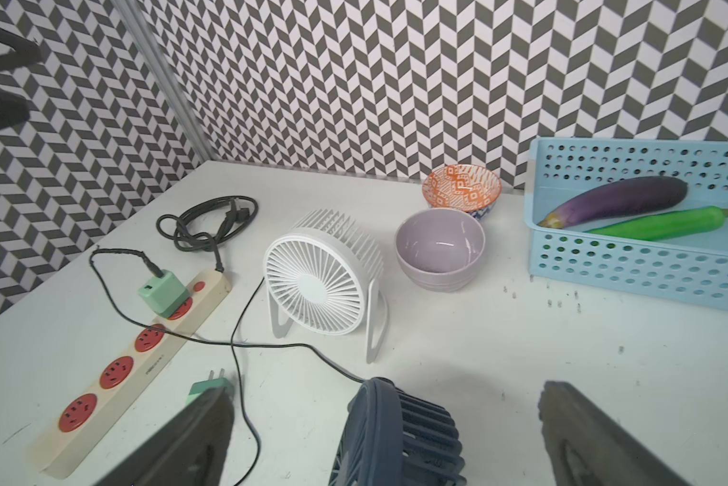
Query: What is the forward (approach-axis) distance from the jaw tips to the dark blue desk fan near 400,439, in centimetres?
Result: About 5.0 cm.
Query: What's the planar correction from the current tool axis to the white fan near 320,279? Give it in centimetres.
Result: Left 4.6 cm, then down 12.0 cm.
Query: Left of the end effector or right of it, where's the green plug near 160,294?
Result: Left.
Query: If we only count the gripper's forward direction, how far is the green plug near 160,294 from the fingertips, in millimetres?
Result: About 259 mm.
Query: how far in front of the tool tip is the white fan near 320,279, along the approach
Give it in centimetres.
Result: About 20.6 cm.
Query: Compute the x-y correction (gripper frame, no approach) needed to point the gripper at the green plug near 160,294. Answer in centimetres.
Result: Left 26.5 cm, then down 18.6 cm.
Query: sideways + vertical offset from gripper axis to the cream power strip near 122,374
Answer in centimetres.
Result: Left 28.6 cm, then down 23.9 cm.
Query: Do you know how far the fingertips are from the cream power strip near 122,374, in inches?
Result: About 16.5 in.
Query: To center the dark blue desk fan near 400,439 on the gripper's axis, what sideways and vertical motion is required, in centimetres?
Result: Right 2.0 cm, then down 10.7 cm.
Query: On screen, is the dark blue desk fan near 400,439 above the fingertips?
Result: No.
